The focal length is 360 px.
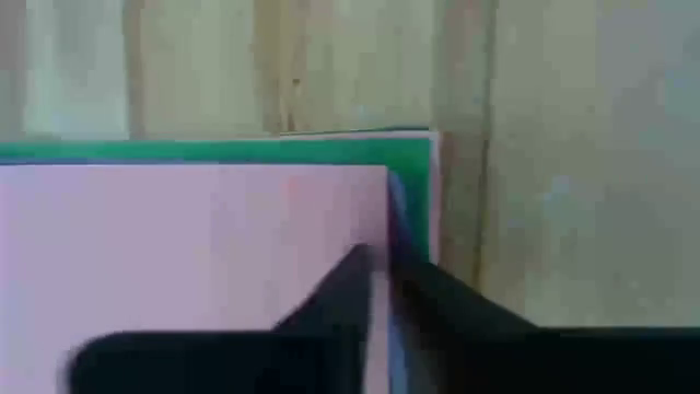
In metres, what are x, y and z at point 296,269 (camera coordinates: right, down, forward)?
(-0.020, 0.025, 0.127)

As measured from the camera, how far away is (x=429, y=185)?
0.116m

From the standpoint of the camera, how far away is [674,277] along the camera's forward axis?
0.104 m

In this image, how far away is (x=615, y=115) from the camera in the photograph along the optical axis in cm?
10.4

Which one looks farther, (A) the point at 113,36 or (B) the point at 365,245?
(A) the point at 113,36

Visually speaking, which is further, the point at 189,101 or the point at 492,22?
the point at 189,101

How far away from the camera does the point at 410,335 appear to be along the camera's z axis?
0.284ft

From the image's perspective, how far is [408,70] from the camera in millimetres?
120

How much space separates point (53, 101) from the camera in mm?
169

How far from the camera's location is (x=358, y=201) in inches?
4.63

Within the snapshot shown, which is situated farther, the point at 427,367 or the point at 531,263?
the point at 531,263

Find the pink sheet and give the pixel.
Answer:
(165, 252)

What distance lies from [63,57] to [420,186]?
0.176m

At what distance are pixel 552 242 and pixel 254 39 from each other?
0.421 ft

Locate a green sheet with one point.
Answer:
(220, 152)

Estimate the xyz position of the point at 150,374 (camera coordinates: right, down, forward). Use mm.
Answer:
(-21, 18, 36)

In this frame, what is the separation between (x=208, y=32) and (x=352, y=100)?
0.220 ft

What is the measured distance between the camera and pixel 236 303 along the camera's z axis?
0.447 feet

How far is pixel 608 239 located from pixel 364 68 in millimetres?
96
